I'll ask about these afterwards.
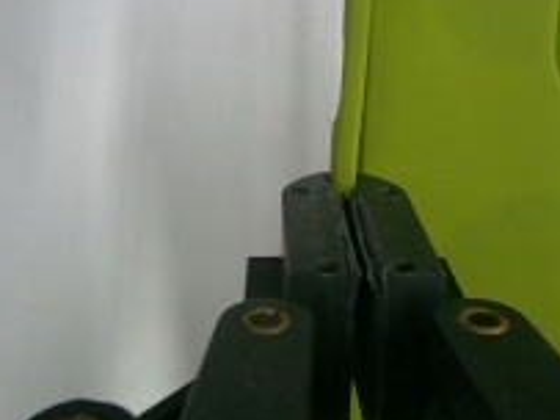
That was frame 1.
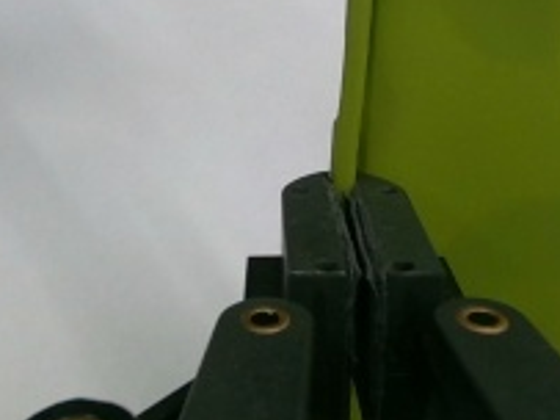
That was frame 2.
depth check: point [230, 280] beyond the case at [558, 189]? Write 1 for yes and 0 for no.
1

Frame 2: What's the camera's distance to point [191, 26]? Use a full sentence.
Point [191, 26] has a depth from the camera of 326 mm.

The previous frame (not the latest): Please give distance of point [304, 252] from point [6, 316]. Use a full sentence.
distance from point [304, 252] to point [6, 316] is roughly 96 mm

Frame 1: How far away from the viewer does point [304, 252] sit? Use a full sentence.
The depth of point [304, 252] is 77 mm.

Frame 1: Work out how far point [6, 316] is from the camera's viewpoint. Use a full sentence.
Point [6, 316] is at a depth of 143 mm.

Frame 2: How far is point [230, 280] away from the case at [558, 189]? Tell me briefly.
Straight-line distance, point [230, 280] to the case at [558, 189]: 148 mm.

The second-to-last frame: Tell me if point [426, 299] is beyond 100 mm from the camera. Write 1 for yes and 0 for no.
0

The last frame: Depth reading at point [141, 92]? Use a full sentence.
From where the picture was taken, point [141, 92] is about 283 mm away.

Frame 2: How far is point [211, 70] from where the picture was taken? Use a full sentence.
Measured from the camera, point [211, 70] is 306 mm away.

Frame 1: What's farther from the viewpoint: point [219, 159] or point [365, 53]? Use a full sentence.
Measured from the camera, the farther of point [219, 159] and point [365, 53] is point [219, 159].

